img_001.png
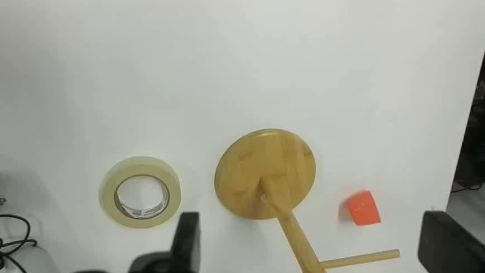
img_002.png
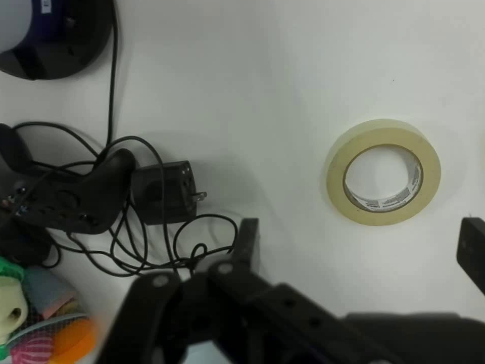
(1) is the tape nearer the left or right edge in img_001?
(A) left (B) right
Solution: A
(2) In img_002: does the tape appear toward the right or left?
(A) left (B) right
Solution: B
